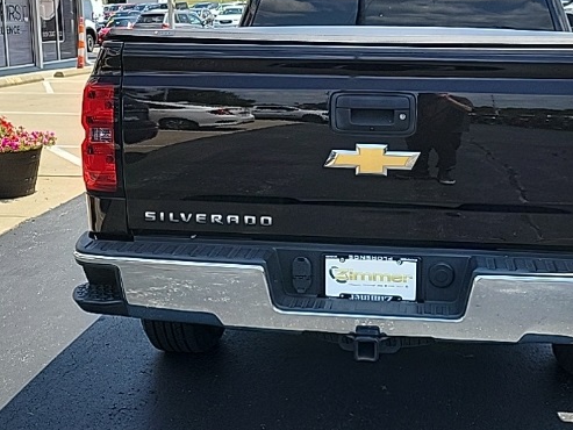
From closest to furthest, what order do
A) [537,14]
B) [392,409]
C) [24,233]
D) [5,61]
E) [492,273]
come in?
1. [492,273]
2. [392,409]
3. [537,14]
4. [24,233]
5. [5,61]

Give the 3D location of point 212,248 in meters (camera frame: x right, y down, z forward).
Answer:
(-0.27, 0.12, 3.14)

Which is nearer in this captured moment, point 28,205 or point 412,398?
point 412,398

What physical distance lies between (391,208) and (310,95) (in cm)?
49

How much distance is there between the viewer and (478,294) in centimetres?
290

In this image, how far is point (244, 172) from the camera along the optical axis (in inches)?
122

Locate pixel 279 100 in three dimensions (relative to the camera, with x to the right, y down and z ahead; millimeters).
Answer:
(-24, -405, 2996)

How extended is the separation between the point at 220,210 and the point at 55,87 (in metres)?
14.8

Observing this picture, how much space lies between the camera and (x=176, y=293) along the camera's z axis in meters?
3.13

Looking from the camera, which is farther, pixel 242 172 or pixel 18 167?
pixel 18 167

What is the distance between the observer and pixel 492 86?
112 inches

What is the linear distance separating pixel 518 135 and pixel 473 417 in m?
1.38

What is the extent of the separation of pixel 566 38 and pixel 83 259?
1924mm

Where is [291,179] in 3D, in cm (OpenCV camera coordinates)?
(2, -13, 306)

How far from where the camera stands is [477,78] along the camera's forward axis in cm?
287

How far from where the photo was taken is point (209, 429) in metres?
3.60

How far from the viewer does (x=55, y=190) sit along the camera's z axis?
26.4 ft

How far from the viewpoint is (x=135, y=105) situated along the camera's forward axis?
3109mm

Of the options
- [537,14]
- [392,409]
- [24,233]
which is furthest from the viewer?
[24,233]

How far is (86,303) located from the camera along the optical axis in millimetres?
3302

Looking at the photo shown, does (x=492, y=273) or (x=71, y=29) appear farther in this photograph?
(x=71, y=29)

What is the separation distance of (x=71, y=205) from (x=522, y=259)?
527cm

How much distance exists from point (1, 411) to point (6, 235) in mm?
2965
